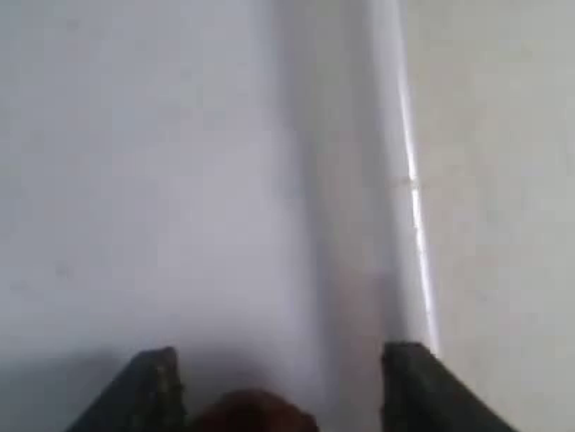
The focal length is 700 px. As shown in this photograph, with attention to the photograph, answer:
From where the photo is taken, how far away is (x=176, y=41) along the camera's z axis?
0.410ft

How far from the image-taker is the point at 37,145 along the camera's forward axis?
120 millimetres

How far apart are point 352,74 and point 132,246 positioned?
0.168 feet

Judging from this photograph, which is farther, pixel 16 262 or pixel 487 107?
pixel 487 107

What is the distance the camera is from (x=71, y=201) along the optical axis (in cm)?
12.1

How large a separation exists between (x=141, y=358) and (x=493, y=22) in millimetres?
93

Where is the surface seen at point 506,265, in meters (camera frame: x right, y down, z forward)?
(0.043, 0.010, 0.141)

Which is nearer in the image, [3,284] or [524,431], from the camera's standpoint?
[3,284]

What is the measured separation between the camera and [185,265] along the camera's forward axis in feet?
0.413

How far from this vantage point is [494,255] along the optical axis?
14.0 centimetres

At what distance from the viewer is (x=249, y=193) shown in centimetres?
12.8

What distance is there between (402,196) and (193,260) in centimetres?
4.1

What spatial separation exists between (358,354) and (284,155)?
4.0cm

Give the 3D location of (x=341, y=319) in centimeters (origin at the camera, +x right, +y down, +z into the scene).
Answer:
(1.0, 1.9, 13.2)

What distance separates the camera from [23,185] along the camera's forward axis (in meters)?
0.119

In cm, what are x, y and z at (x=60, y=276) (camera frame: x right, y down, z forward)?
(-4.0, 1.1, 12.1)

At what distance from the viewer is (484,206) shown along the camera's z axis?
5.51 inches

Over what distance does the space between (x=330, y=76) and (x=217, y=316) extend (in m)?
0.049

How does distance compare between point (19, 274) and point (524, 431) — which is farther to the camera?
point (524, 431)

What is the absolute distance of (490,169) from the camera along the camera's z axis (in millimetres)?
140

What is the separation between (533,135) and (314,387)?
2.61 inches
